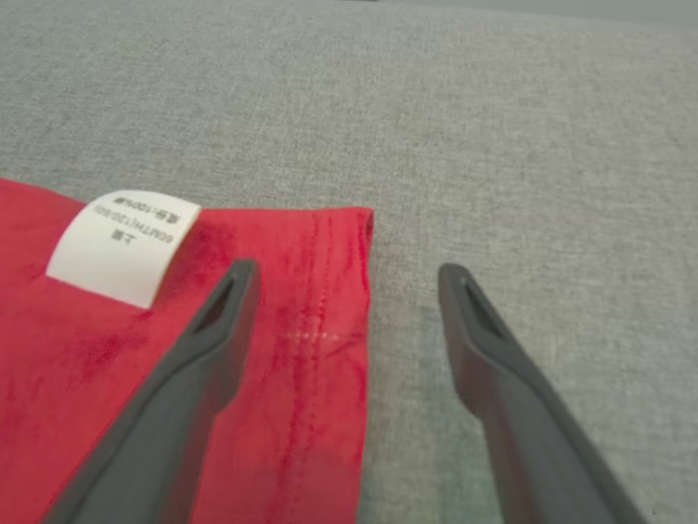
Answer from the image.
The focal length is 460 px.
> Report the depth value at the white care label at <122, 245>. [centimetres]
Roughly 10.8 centimetres.
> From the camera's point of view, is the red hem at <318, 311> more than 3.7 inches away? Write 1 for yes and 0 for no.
1
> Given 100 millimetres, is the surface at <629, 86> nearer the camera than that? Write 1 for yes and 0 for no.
0
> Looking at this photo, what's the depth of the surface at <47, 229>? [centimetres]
Roughly 12.9 centimetres.
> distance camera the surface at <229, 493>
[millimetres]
The surface at <229, 493> sits about 98 millimetres away.
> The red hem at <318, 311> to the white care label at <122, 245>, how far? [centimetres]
Around 5.0 centimetres.
